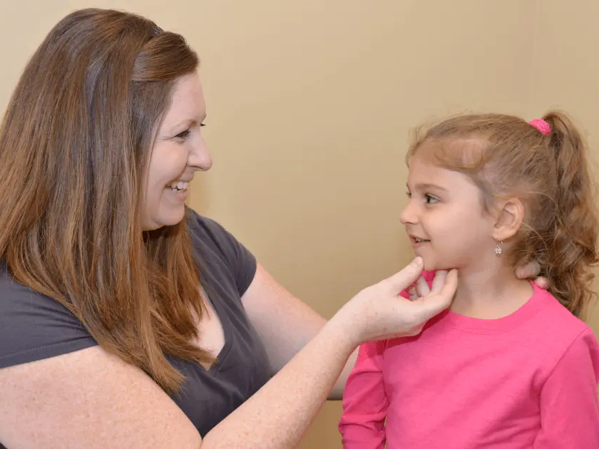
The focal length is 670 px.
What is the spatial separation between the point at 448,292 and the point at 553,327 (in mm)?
184

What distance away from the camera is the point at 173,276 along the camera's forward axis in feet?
4.28

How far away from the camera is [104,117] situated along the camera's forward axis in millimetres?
1068

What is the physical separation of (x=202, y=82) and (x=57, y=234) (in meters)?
0.70

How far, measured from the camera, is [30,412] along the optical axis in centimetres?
96

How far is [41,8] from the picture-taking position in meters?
1.47

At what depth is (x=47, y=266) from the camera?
1061 millimetres

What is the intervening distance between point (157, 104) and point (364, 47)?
887 millimetres

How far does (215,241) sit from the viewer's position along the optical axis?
58.9 inches

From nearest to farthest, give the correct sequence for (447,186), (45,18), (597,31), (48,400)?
(48,400) < (447,186) < (45,18) < (597,31)

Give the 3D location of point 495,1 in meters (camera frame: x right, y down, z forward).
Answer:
(0.58, -0.66, 1.98)

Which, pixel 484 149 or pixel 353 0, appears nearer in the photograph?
pixel 484 149

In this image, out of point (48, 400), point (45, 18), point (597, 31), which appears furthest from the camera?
point (597, 31)

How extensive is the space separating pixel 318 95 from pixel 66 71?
2.80ft

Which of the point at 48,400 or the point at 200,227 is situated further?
the point at 200,227

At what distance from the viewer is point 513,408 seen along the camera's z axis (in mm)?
1121

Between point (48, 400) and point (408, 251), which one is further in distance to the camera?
point (408, 251)

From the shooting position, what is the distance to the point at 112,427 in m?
0.99

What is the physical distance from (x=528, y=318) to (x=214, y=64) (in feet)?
3.14

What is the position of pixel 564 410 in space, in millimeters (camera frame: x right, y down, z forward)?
(430, 302, 1083)

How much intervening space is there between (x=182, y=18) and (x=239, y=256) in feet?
1.92

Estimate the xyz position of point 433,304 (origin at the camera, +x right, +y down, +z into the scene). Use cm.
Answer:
(23, 14, 115)

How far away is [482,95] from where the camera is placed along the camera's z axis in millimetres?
2031
